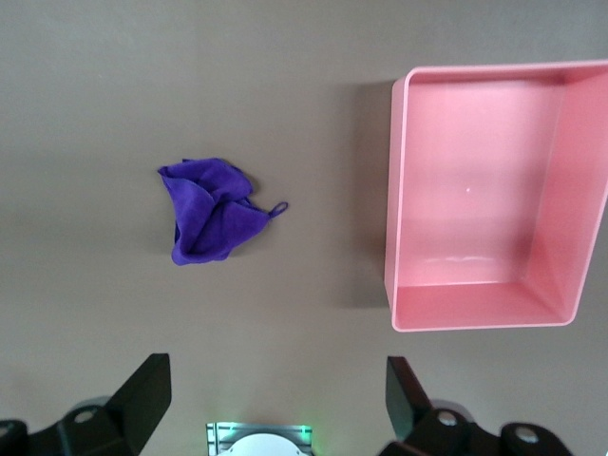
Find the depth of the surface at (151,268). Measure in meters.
About 0.560 m

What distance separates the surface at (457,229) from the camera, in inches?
About 21.2 in

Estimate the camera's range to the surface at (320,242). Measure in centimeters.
About 54.5 cm

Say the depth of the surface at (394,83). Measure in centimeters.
About 45.8 cm

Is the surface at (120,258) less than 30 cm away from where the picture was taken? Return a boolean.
False

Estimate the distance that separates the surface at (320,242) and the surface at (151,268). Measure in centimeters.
About 26.1 cm

